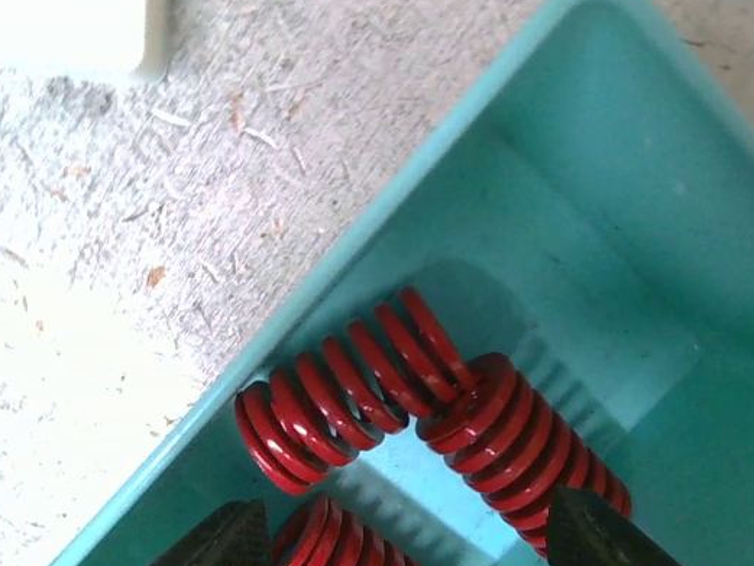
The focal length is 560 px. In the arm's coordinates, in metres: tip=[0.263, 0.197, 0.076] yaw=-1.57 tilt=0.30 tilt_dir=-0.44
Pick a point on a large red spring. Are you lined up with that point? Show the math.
Large red spring: pixel (306, 423)
Spot straight below the gripper: (379, 434)
Error right in the image ≈ -0.017 m
Error up in the image ≈ 0.005 m
Image right, in the arm's axes = (cos(yaw), sin(yaw)) = (cos(-1.57), sin(-1.57)) = (0.001, -1.000)
Image up, in the arm's axes = (-sin(yaw), cos(yaw)) = (1.000, 0.001)
Move = error right · image right + error up · image up = -0.017 · (0.001, -1.000) + 0.005 · (1.000, 0.001) = (0.005, 0.017) m
New position = tip + move = (0.263, 0.197) + (0.005, 0.017) = (0.268, 0.214) m
Distance to move = √(0.005² + 0.017²) = 0.018 m
Lined up (within 0.02 m)? 0.018 < 0.02, so yes
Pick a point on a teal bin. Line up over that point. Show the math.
Teal bin: pixel (595, 225)
Spot straight below the gripper: (379, 434)
Error right in the image ≈ 0.060 m
Error up in the image ≈ 0.048 m
Image right, in the arm's axes = (cos(yaw), sin(yaw)) = (cos(-1.57), sin(-1.57)) = (0.001, -1.000)
Image up, in the arm's axes = (-sin(yaw), cos(yaw)) = (1.000, 0.001)
Move = error right · image right + error up · image up = 0.060 · (0.001, -1.000) + 0.048 · (1.000, 0.001) = (0.048, -0.060) m
New position = tip + move = (0.263, 0.197) + (0.048, -0.060) = (0.311, 0.137) m
Distance to move = √(0.048² + (-0.060)²) = 0.077 m
Lined up before the move (within 0.02 m)? 0.077 ≥ 0.02, so no
